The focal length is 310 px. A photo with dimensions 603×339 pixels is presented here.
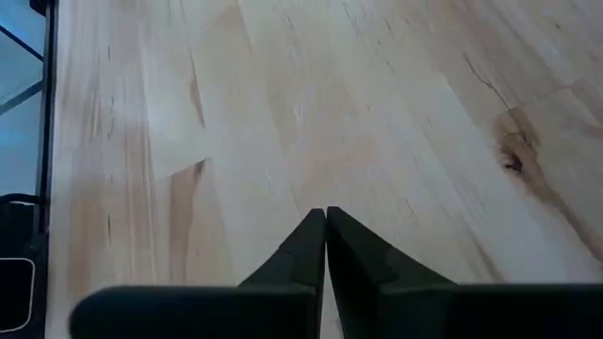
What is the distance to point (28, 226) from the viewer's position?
8.45 inches

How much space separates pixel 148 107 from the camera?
0.217 m

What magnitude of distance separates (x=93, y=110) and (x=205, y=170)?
0.433 feet

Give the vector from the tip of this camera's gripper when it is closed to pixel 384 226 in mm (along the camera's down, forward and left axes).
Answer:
(6, 25, -27)

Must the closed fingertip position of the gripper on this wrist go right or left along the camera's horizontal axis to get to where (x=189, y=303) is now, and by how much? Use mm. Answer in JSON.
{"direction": "left", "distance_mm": 23}

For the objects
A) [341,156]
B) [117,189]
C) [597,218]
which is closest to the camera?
[597,218]

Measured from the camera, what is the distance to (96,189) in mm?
212

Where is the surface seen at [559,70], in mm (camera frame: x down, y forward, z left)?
(-42, 127, -109)

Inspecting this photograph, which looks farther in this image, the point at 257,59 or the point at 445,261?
the point at 257,59

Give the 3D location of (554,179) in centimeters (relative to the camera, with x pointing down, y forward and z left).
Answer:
(0.3, 11.6, -9.8)

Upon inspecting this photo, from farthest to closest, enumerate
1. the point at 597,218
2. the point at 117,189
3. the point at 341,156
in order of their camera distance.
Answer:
the point at 117,189 > the point at 341,156 > the point at 597,218

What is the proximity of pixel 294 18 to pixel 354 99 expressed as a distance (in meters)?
0.074

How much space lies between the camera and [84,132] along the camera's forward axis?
23.7 centimetres

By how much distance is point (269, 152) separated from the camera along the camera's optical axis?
0.169m

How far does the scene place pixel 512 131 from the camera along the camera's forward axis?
12.7 cm

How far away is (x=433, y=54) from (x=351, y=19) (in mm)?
53

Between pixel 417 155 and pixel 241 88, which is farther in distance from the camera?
pixel 241 88

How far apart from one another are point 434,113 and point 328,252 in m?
0.089

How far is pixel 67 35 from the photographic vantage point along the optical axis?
0.956 feet

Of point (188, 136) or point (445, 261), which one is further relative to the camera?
point (188, 136)

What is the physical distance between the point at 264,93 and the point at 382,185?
0.090 m

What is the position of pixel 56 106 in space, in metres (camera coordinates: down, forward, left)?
(-0.055, 0.263, 0.211)

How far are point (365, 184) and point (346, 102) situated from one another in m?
0.046

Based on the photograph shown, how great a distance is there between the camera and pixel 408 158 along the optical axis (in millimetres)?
139

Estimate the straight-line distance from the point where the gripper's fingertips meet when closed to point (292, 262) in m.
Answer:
0.046

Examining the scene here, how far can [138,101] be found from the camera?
0.224 meters

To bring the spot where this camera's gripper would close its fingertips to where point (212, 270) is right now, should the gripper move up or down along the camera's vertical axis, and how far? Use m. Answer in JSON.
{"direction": "down", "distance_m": 0.034}
